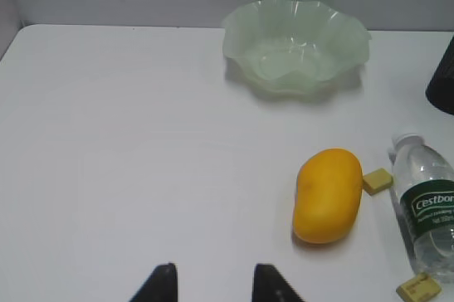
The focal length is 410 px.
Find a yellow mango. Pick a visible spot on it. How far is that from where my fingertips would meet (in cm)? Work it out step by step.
Where the fingertips would meet: pixel (212, 292), depth: about 12.0 cm
Yellow mango: pixel (329, 178), depth: about 39.9 cm
Forward = object depth - fingertip depth = 39.9 - 12.0 = 27.9 cm
Right of the fingertips: about 11.9 cm
Down from the fingertips: about -3.7 cm
Total distance = sqrt(forward^2 + right^2 + down^2) = sqrt(27.9^2 + 11.9^2 + (-3.7)^2) = 30.6 cm
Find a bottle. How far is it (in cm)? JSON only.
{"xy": [431, 194], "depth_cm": 38.5}
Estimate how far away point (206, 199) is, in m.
0.444
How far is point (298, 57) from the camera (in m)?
0.620
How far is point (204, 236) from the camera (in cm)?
41.2
